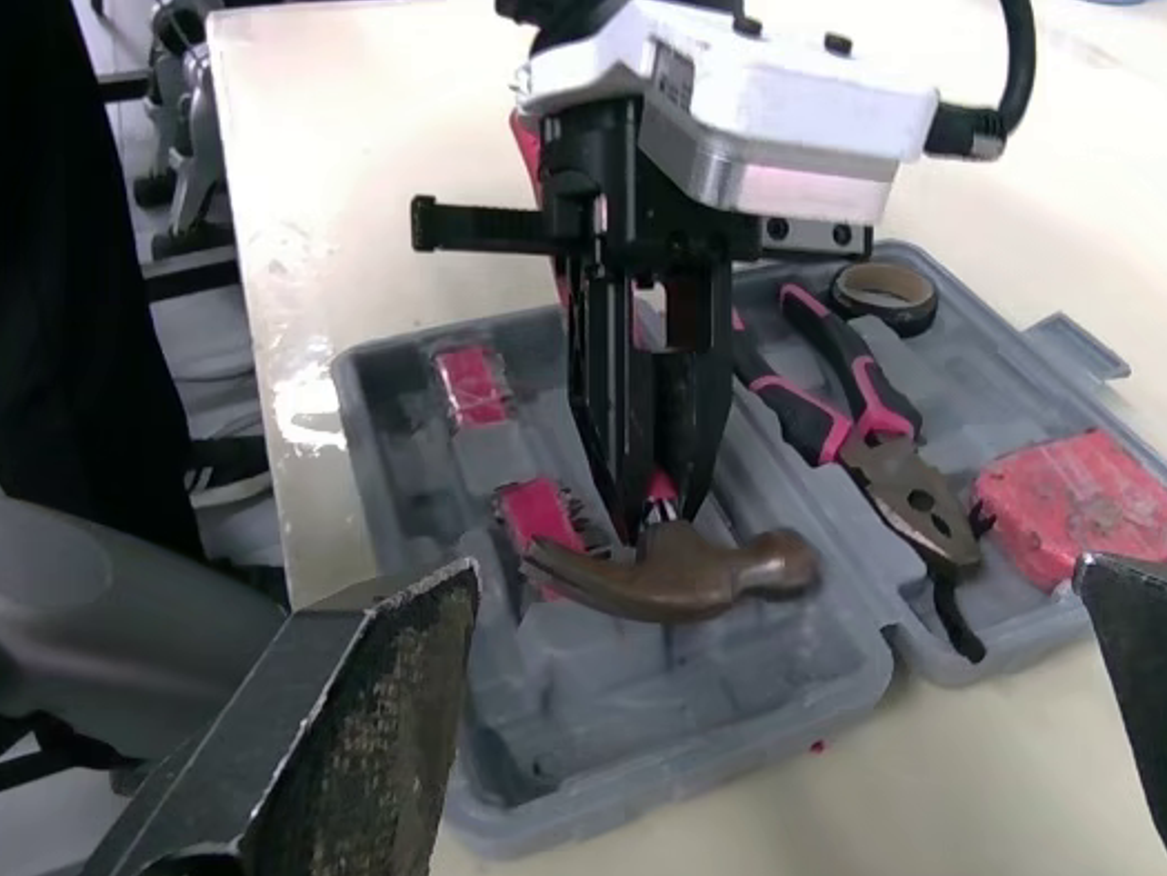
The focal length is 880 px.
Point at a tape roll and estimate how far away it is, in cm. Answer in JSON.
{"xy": [870, 287], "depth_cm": 35.1}
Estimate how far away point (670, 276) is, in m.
0.221
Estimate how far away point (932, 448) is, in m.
0.293
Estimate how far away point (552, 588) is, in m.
0.225
